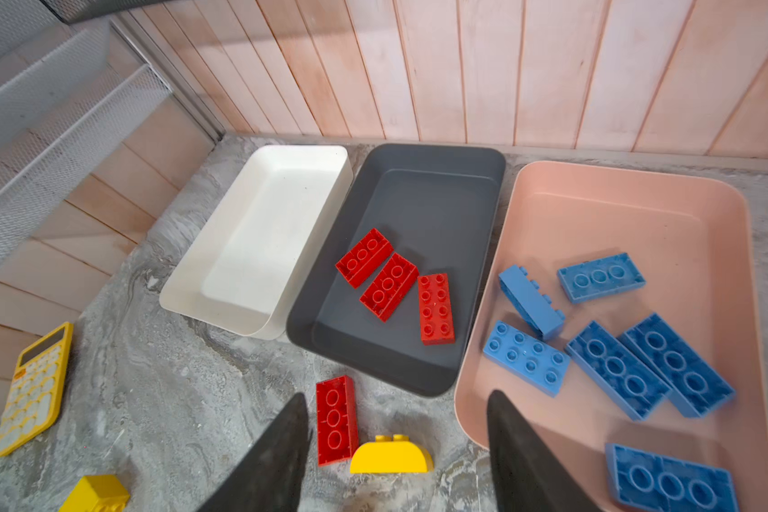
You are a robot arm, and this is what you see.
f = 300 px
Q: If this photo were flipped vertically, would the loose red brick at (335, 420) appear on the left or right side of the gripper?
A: Left.
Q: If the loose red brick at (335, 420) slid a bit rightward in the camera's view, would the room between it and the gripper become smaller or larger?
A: Smaller.
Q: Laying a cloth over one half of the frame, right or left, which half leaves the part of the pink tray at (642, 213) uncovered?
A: Left.
